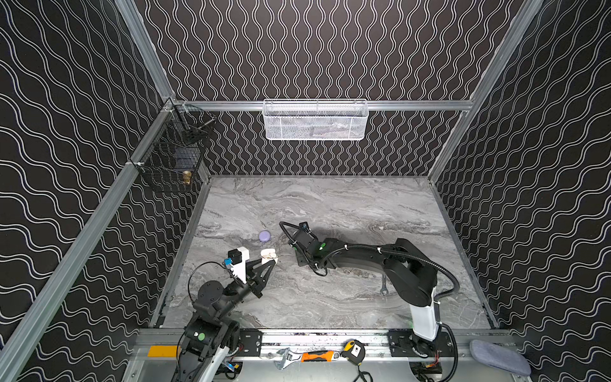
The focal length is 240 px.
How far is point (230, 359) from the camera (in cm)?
72.8
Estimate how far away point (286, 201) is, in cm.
113.2
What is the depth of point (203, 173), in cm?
121.7
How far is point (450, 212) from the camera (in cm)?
113.3
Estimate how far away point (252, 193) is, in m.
1.16
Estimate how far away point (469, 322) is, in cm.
80.3
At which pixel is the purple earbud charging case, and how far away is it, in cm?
(264, 236), 100.4 cm
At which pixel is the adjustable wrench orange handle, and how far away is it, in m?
(290, 357), 0.734 m
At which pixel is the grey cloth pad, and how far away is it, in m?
(501, 357), 0.713 m
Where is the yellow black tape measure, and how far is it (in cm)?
(354, 350), 72.2 cm
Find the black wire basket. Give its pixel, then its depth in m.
(172, 159), 0.956 m
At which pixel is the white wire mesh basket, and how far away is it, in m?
(288, 120), 1.039 m
